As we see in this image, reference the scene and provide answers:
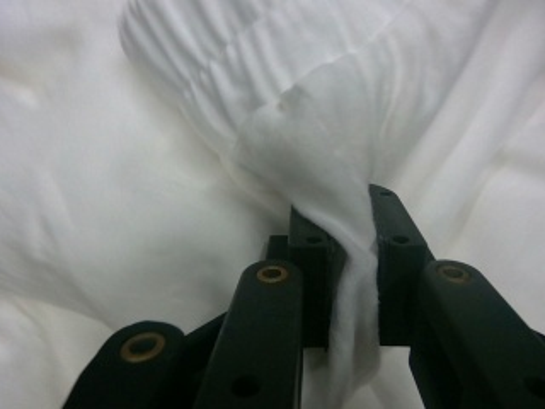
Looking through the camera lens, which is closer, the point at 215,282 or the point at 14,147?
the point at 215,282

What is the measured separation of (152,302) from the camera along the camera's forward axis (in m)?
0.122

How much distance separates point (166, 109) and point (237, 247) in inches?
3.16

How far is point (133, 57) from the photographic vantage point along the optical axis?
0.575 ft

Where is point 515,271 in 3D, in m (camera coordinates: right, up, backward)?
(0.091, -0.025, -0.130)

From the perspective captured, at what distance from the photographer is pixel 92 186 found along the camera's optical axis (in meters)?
0.148

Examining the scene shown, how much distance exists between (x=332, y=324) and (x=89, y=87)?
0.521 ft

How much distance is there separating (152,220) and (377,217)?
0.082 meters

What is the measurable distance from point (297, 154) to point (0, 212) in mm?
115

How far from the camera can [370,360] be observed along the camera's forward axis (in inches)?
3.18

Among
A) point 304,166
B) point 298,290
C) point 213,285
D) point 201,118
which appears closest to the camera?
point 298,290

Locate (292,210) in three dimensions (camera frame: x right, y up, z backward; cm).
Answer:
(0.5, -0.1, -9.4)

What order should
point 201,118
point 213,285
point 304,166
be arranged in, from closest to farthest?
point 304,166, point 213,285, point 201,118

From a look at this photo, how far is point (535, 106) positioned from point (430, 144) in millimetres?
58

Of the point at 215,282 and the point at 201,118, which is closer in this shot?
the point at 215,282

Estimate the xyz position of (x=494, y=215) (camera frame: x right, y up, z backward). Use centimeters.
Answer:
(8.9, -0.4, -14.0)

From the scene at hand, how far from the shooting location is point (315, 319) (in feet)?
0.260

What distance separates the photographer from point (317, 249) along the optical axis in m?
0.078

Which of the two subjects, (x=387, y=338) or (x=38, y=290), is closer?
(x=387, y=338)

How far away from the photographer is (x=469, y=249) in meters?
0.137

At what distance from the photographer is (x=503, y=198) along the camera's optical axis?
0.143 meters

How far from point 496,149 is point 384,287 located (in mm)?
111

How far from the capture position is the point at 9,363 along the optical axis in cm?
11.4
